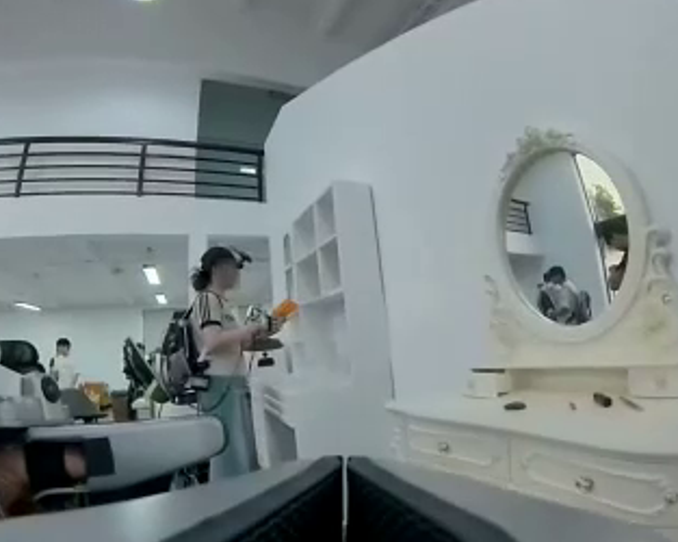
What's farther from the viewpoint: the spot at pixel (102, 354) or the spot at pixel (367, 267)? spot at pixel (102, 354)
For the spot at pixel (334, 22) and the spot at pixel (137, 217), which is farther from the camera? spot at pixel (334, 22)
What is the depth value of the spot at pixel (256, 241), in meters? 3.8
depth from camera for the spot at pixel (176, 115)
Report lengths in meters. 3.8
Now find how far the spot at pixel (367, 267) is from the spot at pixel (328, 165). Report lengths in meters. 1.0
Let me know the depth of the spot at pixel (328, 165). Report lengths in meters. 2.4
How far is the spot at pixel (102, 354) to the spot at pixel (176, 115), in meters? 3.6
